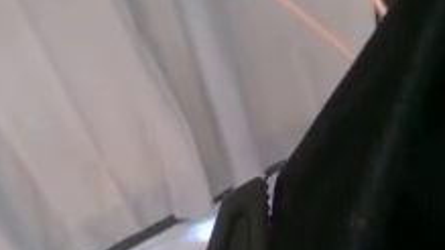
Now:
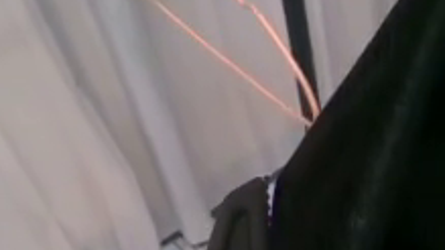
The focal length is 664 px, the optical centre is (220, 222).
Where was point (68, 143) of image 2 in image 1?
[125, 92]
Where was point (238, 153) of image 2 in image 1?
[297, 109]
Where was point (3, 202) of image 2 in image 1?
[58, 148]
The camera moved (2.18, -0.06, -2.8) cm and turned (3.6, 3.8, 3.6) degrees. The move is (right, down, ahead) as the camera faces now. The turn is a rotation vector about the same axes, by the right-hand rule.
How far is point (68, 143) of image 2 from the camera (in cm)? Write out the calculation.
Match in image 1: (125, 92)
Lens distortion: small
Corrected for the turn = (125, 92) rotated by (-3.6, -3.8, -3.6) degrees = (74, 141)
Shift in x = 74 - 68 = 6 px, too small to triangulate
Estimated depth: about 147.8 cm
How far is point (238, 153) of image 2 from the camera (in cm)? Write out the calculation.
Match in image 1: (297, 109)
Lens distortion: small
Corrected for the turn = (297, 109) rotated by (-3.6, -3.8, -3.6) degrees = (246, 149)
Shift in x = 246 - 238 = 8 px, too small to triangulate
Estimated depth: about 171.3 cm
